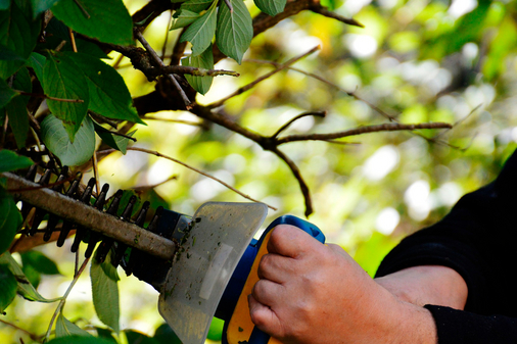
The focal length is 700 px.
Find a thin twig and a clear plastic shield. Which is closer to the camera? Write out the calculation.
Thin twig: pixel (362, 132), depth ≈ 77.7 cm
Clear plastic shield: pixel (206, 266), depth ≈ 60.4 cm
Comparison: 60.4 < 77.7
Closer: clear plastic shield
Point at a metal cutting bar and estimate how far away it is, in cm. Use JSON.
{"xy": [90, 217], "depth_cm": 56.7}
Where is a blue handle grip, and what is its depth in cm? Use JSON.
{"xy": [236, 291], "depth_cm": 64.5}
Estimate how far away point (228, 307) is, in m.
0.65
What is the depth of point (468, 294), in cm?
82.4
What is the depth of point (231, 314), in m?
0.65
